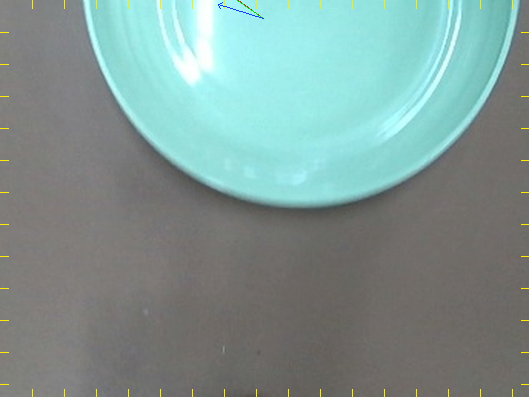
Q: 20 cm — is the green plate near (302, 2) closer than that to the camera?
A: No.
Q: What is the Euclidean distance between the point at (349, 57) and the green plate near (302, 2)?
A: 3.5 cm.
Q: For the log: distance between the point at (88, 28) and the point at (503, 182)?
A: 22.3 cm.
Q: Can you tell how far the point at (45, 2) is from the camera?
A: 28.2 cm.
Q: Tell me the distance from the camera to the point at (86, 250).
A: 29.8 cm.
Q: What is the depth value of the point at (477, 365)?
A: 32.3 cm.
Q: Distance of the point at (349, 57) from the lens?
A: 29.4 cm.
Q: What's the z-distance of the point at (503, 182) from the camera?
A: 31.2 cm.
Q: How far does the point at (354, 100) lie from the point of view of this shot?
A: 29.6 cm.
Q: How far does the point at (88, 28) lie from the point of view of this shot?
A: 28.5 cm.
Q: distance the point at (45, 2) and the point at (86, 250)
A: 12.2 cm.
